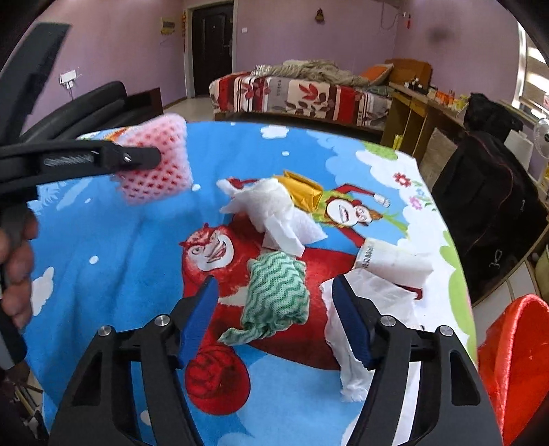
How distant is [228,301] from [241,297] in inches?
0.43

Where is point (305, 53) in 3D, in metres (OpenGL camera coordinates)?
(0.458, 2.759, -2.507)

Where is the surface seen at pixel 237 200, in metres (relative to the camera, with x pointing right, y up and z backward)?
(-0.036, 0.024, -0.196)

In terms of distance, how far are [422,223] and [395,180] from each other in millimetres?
100

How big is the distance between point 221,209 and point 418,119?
1.602m

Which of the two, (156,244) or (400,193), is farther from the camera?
(400,193)

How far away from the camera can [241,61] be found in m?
2.795

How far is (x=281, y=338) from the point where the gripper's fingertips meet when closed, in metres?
0.045

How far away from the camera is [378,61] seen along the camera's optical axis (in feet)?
7.463

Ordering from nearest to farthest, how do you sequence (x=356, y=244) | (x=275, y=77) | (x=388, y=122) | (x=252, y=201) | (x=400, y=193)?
(x=252, y=201), (x=356, y=244), (x=400, y=193), (x=388, y=122), (x=275, y=77)

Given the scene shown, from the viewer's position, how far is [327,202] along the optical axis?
0.249m

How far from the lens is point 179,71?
112.13 inches

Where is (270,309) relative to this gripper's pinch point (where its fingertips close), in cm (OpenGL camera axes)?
(-0.4, -1.2, 1.1)

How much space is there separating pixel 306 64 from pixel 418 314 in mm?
3124

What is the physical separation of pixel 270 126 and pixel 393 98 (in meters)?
1.879

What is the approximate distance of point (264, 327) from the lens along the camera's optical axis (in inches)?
5.01

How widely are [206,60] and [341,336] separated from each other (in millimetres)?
4461

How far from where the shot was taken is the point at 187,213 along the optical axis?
0.225 m

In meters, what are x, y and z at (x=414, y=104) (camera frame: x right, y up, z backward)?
(0.979, 0.865, -1.077)

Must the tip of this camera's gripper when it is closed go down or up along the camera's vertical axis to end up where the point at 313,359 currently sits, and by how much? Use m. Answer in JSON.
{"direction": "down", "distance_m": 0.057}

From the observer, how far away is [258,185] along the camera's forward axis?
195 millimetres

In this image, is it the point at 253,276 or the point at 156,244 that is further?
the point at 156,244

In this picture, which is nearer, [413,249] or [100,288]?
[100,288]

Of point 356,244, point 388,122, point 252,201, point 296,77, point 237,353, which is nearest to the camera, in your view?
point 237,353

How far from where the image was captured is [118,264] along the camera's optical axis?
168 millimetres

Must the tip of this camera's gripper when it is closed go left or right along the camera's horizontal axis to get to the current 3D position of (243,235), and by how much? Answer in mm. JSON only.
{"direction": "left", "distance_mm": 33}

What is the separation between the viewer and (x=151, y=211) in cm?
22.5
